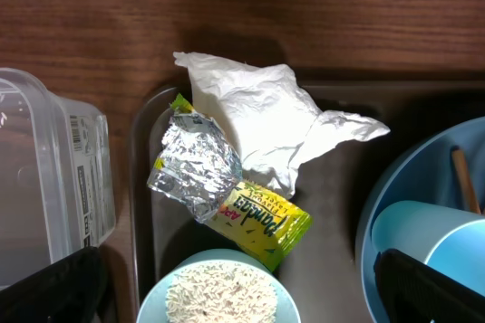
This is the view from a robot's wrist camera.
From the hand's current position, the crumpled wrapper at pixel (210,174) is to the left.
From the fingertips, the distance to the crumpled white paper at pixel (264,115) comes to 14.0 cm.
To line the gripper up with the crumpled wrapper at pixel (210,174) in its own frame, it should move 2.2 cm left and 3.7 cm down.
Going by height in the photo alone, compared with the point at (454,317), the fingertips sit higher.
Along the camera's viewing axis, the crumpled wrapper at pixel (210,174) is 22.6 cm out.
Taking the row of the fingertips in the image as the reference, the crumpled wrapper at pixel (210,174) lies above it.
